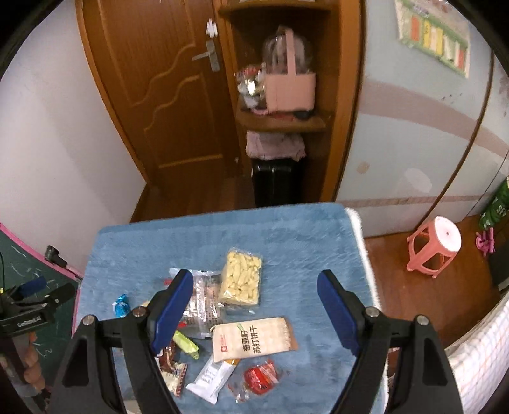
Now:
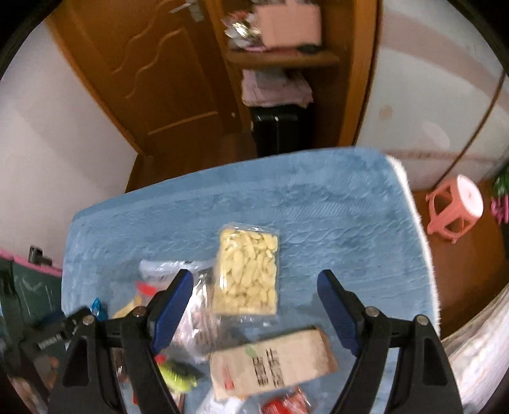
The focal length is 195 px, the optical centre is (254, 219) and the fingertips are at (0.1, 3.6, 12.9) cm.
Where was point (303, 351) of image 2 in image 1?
[273, 331]
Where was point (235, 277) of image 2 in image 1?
[235, 279]
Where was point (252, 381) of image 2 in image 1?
[239, 346]
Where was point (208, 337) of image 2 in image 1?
[214, 315]
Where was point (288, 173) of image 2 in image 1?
[273, 220]
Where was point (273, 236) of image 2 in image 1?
[258, 259]
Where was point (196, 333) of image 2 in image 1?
[206, 312]
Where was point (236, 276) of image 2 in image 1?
[235, 278]
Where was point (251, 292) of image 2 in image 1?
[243, 288]
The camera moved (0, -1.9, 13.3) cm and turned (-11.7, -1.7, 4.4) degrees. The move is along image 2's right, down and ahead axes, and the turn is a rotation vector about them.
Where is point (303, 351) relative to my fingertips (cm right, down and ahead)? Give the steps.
In image 1: (273, 331)
Lens distortion: too large to triangulate
Estimated depth: about 15.4 cm
Right of the camera: about 4.8 cm
Down from the camera: about 12.9 cm
From the fingertips = (right, down, depth) - fingertips = (4.8, 12.9, 15.4) - (0.1, 3.6, 12.9) = (4.7, 9.3, 2.5) cm
Between the fingers? no
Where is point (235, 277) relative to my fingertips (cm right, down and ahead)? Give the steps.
In image 1: (235, 279)
Lens distortion: small
Without the rotation = (235, 279) rotated by (11.7, 1.7, -4.4) degrees = (244, 238)
Parallax in y = 238 - 277 = -39 px
Pixels from centre = 238 - 219 = 19 px
Depth = (focal length * move down - pixels from centre * move ahead) / parallax = (195 * (-1.9) - 19 * 13.3) / (-39) = (-370.5 - 252.7) / (-39) = -623.2 / (-39) = 16.0 cm
Right of the camera: about -1.6 cm
Down from the camera: about 5.0 cm
From the fingertips = (right, down, depth) - fingertips = (-1.6, 5.0, 16.0) - (0.1, 3.6, 12.9) = (-1.7, 1.4, 3.1) cm
Between the fingers? no
